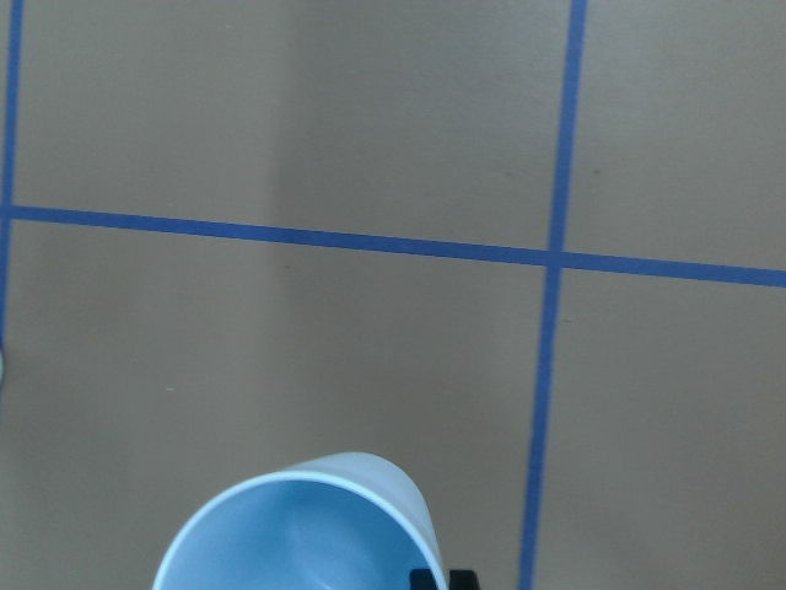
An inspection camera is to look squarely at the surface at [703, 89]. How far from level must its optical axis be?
approx. 90°
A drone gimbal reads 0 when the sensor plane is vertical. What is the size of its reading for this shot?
approx. 79°
